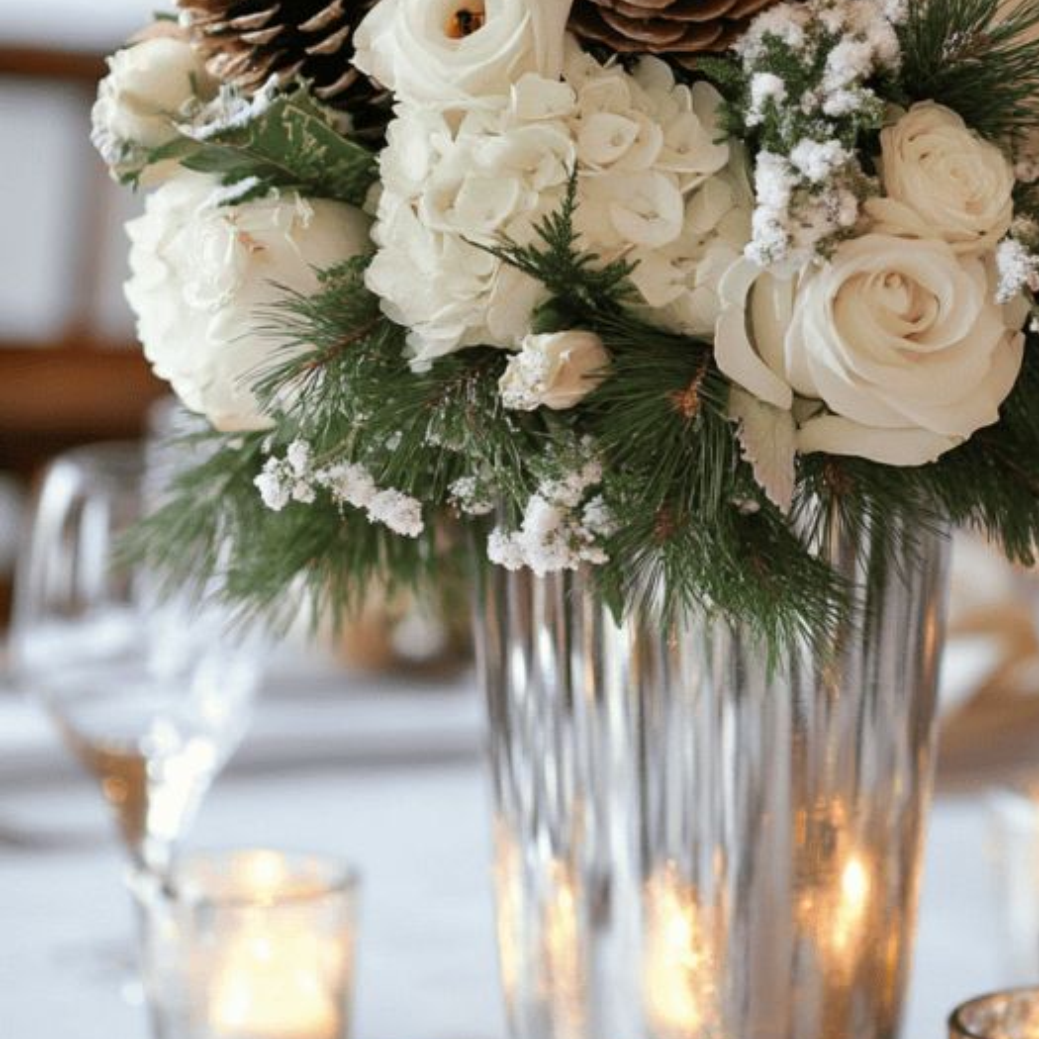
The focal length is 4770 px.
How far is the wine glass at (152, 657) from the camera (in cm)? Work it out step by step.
Opposite edges: (43, 473), (223, 769)
Actual size ≈ 12.6 cm
Size in pixels = sqrt((223 - 43)^2 + (769 - 473)^2) = 346 px
Distance from the camera = focal length * actual size / size in pixels = 4770 * 12.6 / 346 = 173.7 cm
